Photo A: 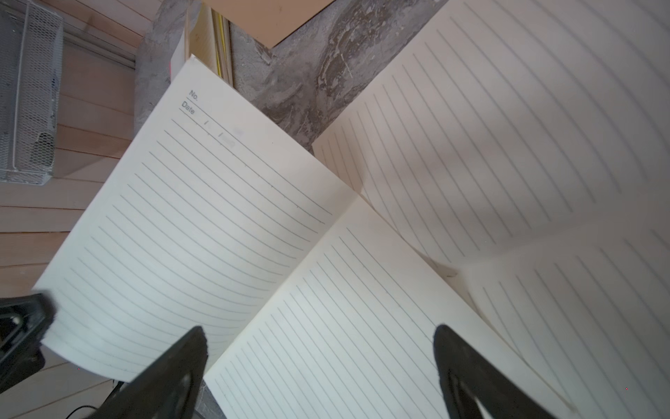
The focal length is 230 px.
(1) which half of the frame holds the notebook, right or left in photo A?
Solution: Right.
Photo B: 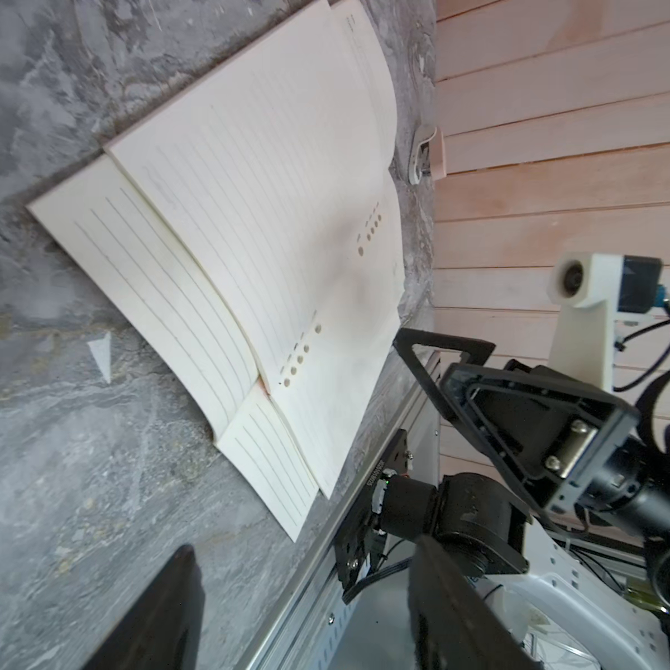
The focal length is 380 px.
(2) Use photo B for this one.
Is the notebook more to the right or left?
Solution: Left.
